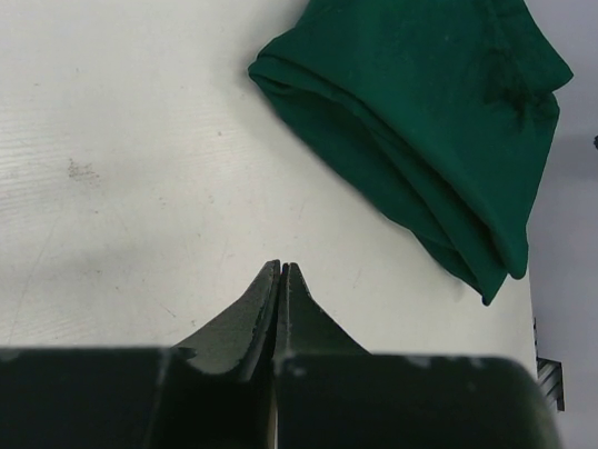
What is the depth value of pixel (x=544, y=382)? It's 29.8 inches away.
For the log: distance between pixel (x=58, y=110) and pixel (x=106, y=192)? 2.3 inches or so.
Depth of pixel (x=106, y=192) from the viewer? Roughly 11.4 inches.
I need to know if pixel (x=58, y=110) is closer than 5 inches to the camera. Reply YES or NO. NO
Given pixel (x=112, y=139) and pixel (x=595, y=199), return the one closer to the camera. That's pixel (x=112, y=139).
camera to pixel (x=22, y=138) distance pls Somewhere near 10.2 inches.
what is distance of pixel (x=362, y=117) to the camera The camera is 13.5 inches from pixel (x=362, y=117).
